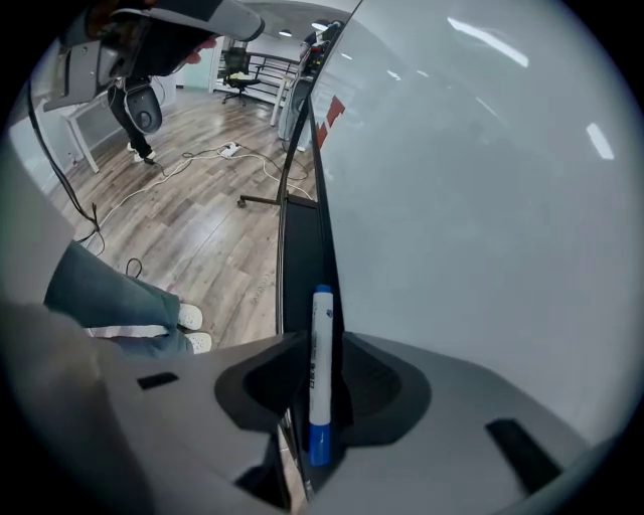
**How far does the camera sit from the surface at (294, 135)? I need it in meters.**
0.71 meters

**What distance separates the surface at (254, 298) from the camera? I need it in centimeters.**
88 centimeters

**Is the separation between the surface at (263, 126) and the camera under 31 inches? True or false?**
False

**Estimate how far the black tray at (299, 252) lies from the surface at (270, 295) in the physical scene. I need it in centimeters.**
88 centimeters

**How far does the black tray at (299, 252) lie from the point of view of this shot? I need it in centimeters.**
15 centimeters

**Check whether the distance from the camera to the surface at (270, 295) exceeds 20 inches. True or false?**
True

